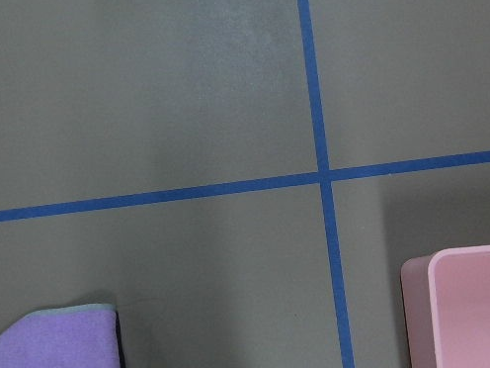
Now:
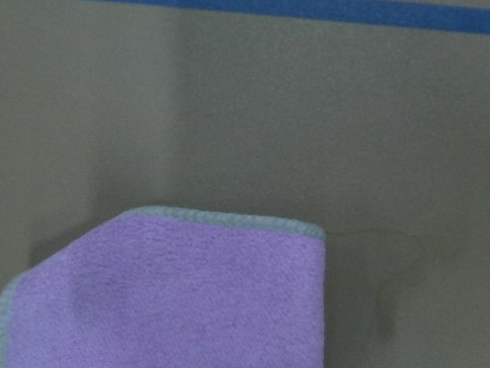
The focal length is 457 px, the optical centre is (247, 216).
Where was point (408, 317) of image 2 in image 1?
[165, 337]
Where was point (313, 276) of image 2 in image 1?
[106, 327]
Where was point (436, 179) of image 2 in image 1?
[162, 270]
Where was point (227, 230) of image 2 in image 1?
[68, 314]
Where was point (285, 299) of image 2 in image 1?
[95, 340]
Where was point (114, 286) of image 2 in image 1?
[20, 352]
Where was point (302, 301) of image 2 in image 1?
[102, 339]
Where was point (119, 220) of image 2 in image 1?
[20, 321]
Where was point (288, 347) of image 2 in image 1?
[98, 361]
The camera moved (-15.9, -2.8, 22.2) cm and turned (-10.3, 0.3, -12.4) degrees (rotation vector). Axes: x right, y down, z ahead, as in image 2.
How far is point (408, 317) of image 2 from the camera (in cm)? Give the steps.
Same point in image 1: (165, 337)
Lens distortion: small
Without the rotation = (165, 337) rotated by (10.3, -0.3, 12.4) degrees = (150, 233)
Disparity in x = 150 - 408 = -258 px
Pixels from centre = 150 - 247 = -97 px
Depth = (focal length * move right - pixels from centre * move ahead) / disparity = (457 * (-15.9) - (-97) * 22.2) / (-258) = (-7266.3 - (-2153.4)) / (-258) = -5112.9 / (-258) = 19.8 cm
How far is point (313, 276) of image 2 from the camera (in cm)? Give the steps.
Same point in image 1: (106, 327)
Lens distortion: small
Without the rotation = (106, 327) rotated by (10.3, -0.3, 12.4) degrees = (95, 211)
Disparity in x = 95 - 313 = -218 px
Pixels from centre = 95 - 247 = -152 px
Depth = (focal length * move right - pixels from centre * move ahead) / disparity = (457 * (-15.9) - (-152) * 22.2) / (-218) = (-7266.3 - (-3374.4)) / (-218) = -3891.9 / (-218) = 17.9 cm
